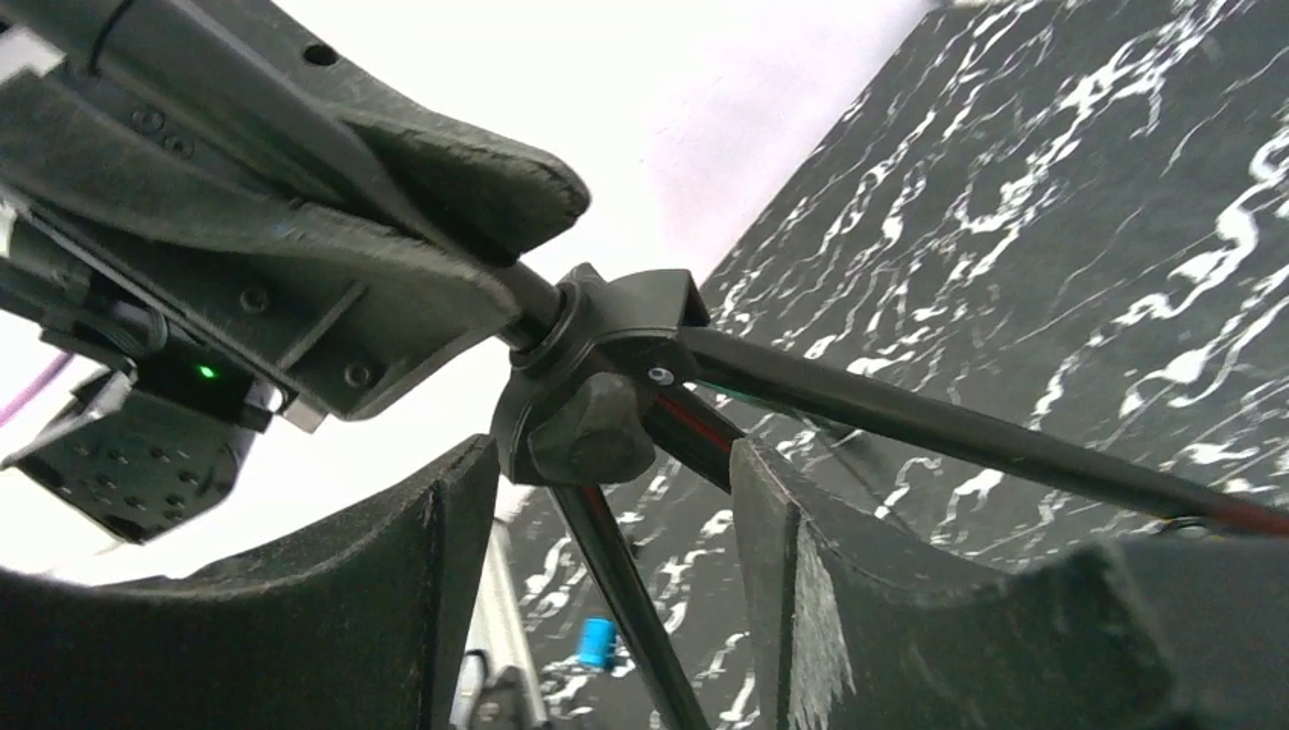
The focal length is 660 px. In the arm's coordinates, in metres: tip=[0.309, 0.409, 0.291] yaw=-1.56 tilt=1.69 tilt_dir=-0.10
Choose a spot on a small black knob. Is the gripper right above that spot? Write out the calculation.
Small black knob: pixel (589, 444)
Spot straight below the gripper: (610, 449)
Gap right in the image ≈ 0.001 m
Gap up in the image ≈ -0.003 m
Image right, in the arm's axes = (cos(yaw), sin(yaw)) = (cos(-1.56), sin(-1.56)) = (0.011, -1.000)
Image up, in the arm's axes = (-sin(yaw), cos(yaw)) = (1.000, 0.011)
Move = gap right × image right + gap up × image up = 0.001 × (0.011, -1.000) + (-0.003) × (1.000, 0.011) = (-0.003, -0.001) m
Goal = tip + move = (0.309, 0.409) + (-0.003, -0.001) = (0.306, 0.408) m
Distance to move = √((-0.003)² + (-0.001)²) = 0.003 m
Lined up (within 0.02 m)? 0.003 < 0.02, so yes
